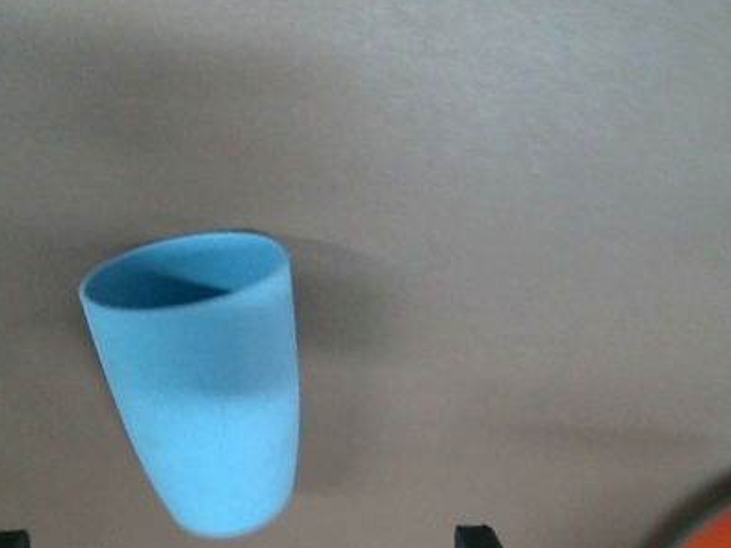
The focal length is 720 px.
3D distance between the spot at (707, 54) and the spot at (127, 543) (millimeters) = 326
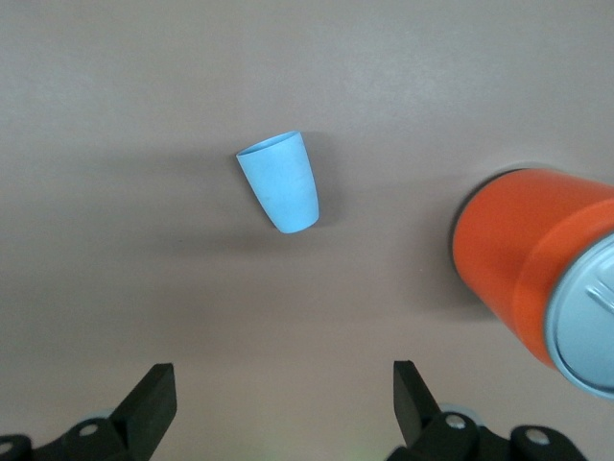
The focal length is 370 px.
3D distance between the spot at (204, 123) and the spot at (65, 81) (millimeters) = 172
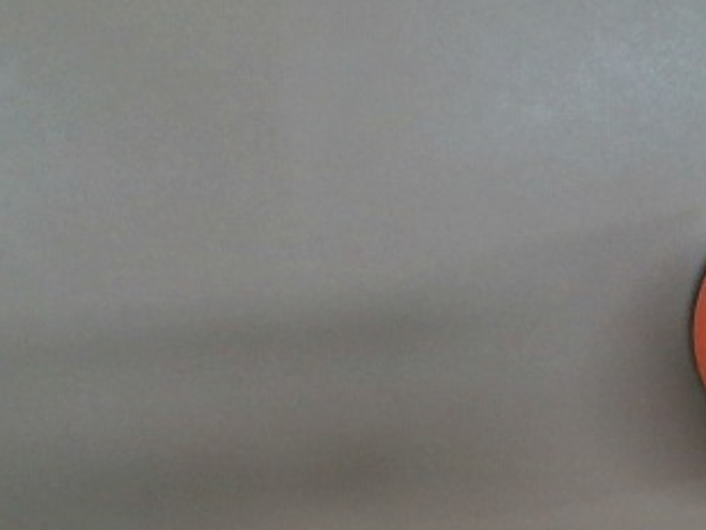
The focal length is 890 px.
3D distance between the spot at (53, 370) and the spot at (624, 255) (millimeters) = 415
